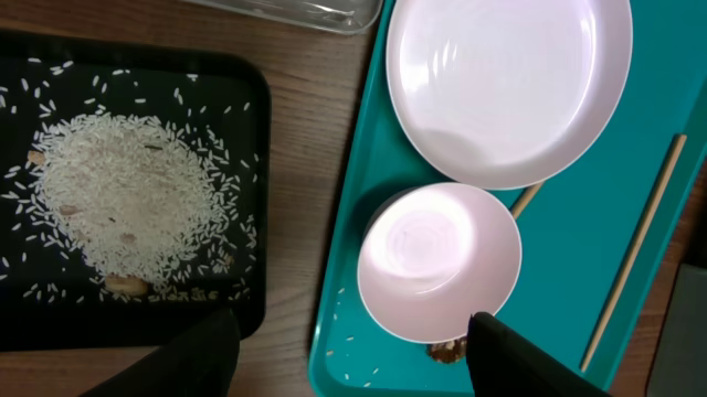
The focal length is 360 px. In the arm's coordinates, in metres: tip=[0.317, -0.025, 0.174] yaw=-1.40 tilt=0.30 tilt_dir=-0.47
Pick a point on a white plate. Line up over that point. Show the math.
White plate: at (509, 66)
Spot straight below the gripper: (309, 192)
Offset right in the image ≈ 0.149 m
Offset up in the image ≈ 0.094 m
Image right, in the arm's axes = (cos(yaw), sin(yaw)) = (cos(-1.40), sin(-1.40)) = (0.170, -0.985)
Image up, in the arm's axes = (-sin(yaw), cos(yaw)) = (0.985, 0.170)
Move = offset right · image right + offset up · image up = 0.149 · (0.170, -0.985) + 0.094 · (0.985, 0.170) = (0.118, -0.131) m
Goal = tip + move = (0.317, -0.025) + (0.118, -0.131) = (0.435, -0.156) m
Distance to move = √(0.118² + (-0.131)²) = 0.176 m
Lined up to begin with (within 0.02 m)? 0.176 ≥ 0.02, so no
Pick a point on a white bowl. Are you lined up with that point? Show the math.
White bowl: at (440, 249)
Spot straight below the gripper: (309, 192)
Offset right in the image ≈ 0.104 m
Offset up in the image ≈ -0.049 m
Image right, in the arm's axes = (cos(yaw), sin(yaw)) = (cos(-1.40), sin(-1.40)) = (0.170, -0.985)
Image up, in the arm's axes = (-sin(yaw), cos(yaw)) = (0.985, 0.170)
Move = offset right · image right + offset up · image up = 0.104 · (0.170, -0.985) + (-0.049) · (0.985, 0.170) = (-0.031, -0.111) m
Goal = tip + move = (0.317, -0.025) + (-0.031, -0.111) = (0.286, -0.136) m
Distance to move = √((-0.031)² + (-0.111)²) = 0.115 m
Lined up (within 0.02 m)? 0.115 ≥ 0.02, so no
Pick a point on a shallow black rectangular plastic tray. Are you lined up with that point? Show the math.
Shallow black rectangular plastic tray: at (62, 324)
Spot straight below the gripper: (309, 192)
Offset right in the image ≈ -0.173 m
Offset up in the image ≈ -0.088 m
Image right, in the arm's axes = (cos(yaw), sin(yaw)) = (cos(-1.40), sin(-1.40)) = (0.170, -0.985)
Image up, in the arm's axes = (-sin(yaw), cos(yaw)) = (0.985, 0.170)
Move = offset right · image right + offset up · image up = -0.173 · (0.170, -0.985) + (-0.088) · (0.985, 0.170) = (-0.116, 0.155) m
Goal = tip + move = (0.317, -0.025) + (-0.116, 0.155) = (0.201, 0.130) m
Distance to move = √((-0.116)² + 0.155²) = 0.194 m
Lined up (within 0.02 m)? 0.194 ≥ 0.02, so no
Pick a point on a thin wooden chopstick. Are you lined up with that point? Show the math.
Thin wooden chopstick: at (678, 143)
Spot straight below the gripper: (309, 192)
Offset right in the image ≈ 0.318 m
Offset up in the image ≈ 0.037 m
Image right, in the arm's axes = (cos(yaw), sin(yaw)) = (cos(-1.40), sin(-1.40)) = (0.170, -0.985)
Image up, in the arm's axes = (-sin(yaw), cos(yaw)) = (0.985, 0.170)
Move = offset right · image right + offset up · image up = 0.318 · (0.170, -0.985) + 0.037 · (0.985, 0.170) = (0.091, -0.307) m
Goal = tip + move = (0.317, -0.025) + (0.091, -0.307) = (0.408, -0.332) m
Distance to move = √(0.091² + (-0.307)²) = 0.320 m
Lined up (within 0.02 m)? 0.320 ≥ 0.02, so no
